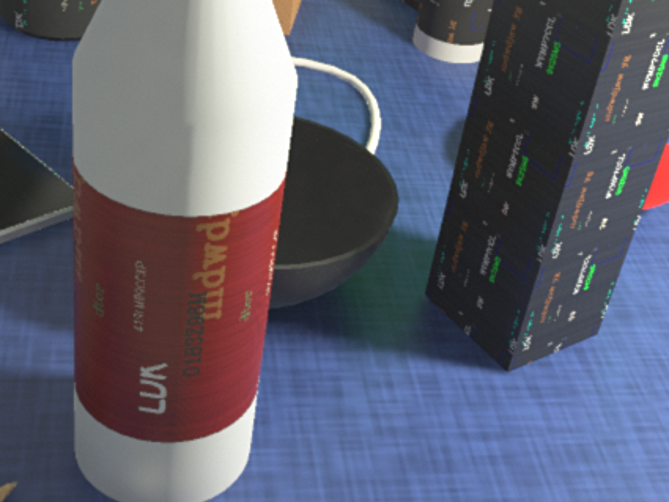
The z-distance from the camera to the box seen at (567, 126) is 481mm.
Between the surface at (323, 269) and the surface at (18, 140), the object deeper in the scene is the surface at (18, 140).
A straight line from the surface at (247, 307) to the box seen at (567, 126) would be 168mm long.
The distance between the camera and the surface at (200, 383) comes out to 425mm.
